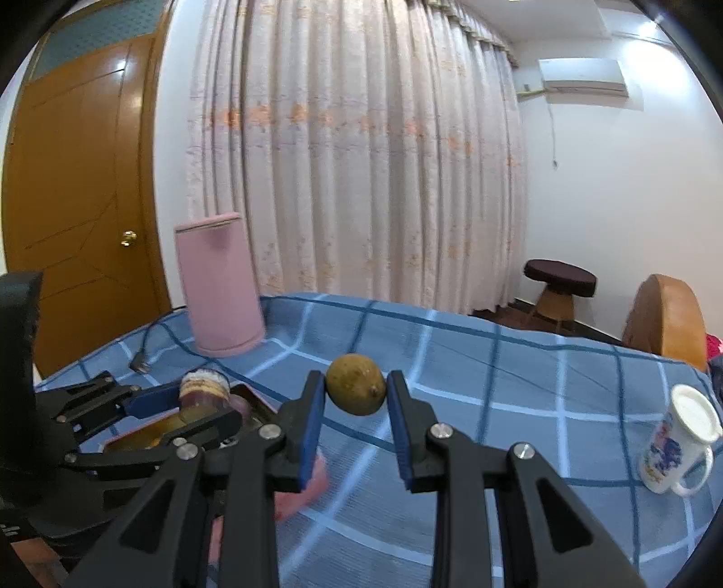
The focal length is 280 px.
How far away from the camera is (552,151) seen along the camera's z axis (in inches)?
63.82

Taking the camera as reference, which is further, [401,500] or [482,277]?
[482,277]

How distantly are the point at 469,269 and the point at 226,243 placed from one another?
1781 mm

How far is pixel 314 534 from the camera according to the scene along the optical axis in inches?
6.62

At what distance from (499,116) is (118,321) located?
271.1 cm

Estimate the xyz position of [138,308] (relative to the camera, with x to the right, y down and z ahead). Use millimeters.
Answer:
(-894, -4, 904)

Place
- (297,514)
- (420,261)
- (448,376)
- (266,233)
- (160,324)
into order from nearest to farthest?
(297,514)
(448,376)
(160,324)
(266,233)
(420,261)

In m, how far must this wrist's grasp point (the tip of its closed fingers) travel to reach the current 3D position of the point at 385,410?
0.201

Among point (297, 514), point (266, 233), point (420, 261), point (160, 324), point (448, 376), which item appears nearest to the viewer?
point (297, 514)

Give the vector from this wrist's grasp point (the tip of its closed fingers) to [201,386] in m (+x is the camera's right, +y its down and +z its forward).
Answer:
(-0.092, 0.010, 0.015)

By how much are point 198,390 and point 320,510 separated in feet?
0.485

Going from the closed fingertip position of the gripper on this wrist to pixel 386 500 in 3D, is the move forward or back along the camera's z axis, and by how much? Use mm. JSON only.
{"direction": "forward", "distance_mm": 70}

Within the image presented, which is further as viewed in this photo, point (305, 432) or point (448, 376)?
point (448, 376)

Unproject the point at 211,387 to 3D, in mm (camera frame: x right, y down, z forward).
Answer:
(-86, 47, 148)

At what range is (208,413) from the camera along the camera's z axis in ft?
0.450

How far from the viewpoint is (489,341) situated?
1.165 feet

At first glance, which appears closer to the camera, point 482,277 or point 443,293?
point 443,293

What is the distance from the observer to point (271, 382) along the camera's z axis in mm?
365

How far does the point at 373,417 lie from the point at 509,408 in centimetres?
17.1

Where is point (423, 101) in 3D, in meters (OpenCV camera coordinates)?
(0.388, -1.147, 1.179)

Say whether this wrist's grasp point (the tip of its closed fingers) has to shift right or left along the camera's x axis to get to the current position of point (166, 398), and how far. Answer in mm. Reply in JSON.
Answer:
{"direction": "left", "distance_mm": 125}

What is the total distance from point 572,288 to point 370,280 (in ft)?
4.700

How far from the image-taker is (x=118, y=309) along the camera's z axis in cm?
84.0

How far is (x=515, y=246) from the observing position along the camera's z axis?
2067 mm

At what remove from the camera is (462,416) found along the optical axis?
0.290 m

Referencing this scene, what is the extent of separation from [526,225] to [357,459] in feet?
8.363

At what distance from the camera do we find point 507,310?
2226 mm
